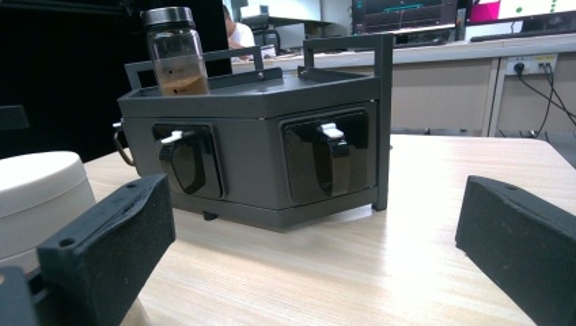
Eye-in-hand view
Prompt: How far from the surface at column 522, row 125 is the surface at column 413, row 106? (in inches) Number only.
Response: 20.5

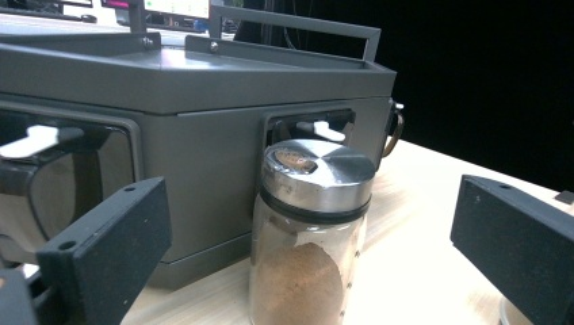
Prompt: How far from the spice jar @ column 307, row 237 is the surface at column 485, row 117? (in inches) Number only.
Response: 34.7

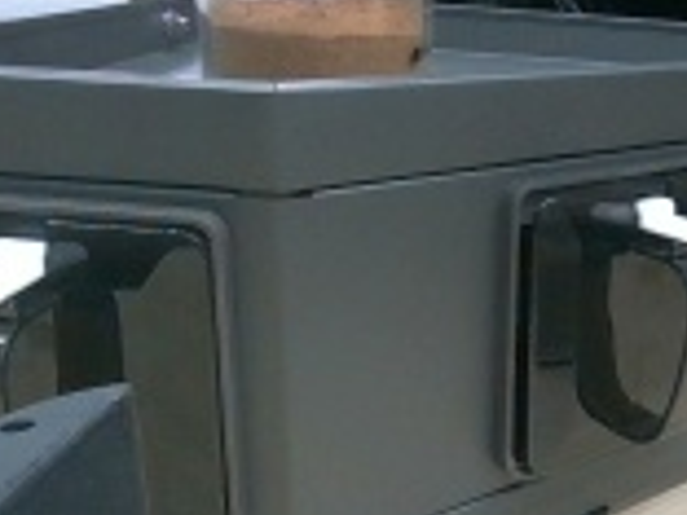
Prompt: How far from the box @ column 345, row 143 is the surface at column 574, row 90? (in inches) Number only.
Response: 2.4

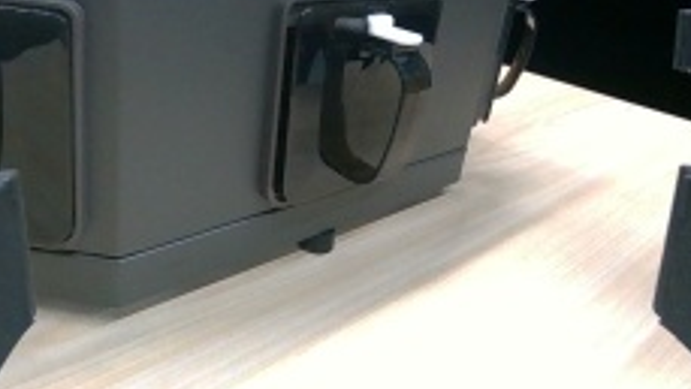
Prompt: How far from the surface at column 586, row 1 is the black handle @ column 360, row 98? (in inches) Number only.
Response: 33.1

